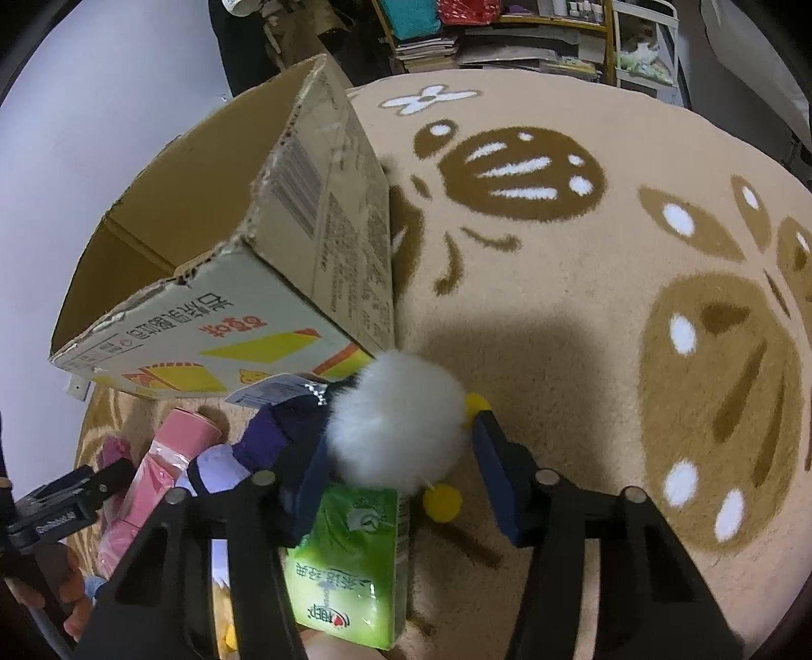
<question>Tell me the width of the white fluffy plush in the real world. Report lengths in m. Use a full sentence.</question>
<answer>The breadth of the white fluffy plush is about 0.051 m.</answer>
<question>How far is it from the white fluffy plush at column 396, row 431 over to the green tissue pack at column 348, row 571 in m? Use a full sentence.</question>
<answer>The distance from the white fluffy plush at column 396, row 431 to the green tissue pack at column 348, row 571 is 0.061 m.</answer>
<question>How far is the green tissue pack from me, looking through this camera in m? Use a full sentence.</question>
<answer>Relative to the camera, the green tissue pack sits at a depth of 0.094 m.</answer>
